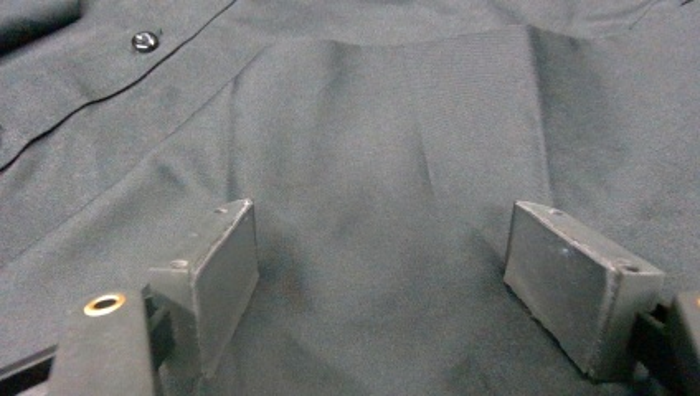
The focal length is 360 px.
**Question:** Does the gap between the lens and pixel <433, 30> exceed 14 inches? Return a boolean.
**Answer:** false

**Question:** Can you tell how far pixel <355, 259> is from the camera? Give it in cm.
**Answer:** 10.7 centimeters

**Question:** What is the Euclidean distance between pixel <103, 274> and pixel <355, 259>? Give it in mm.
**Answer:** 66 millimeters

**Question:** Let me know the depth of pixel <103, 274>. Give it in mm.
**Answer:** 90 millimeters

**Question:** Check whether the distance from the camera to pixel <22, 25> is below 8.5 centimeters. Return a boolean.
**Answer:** false

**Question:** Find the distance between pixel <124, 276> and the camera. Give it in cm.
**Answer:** 9.0 centimeters

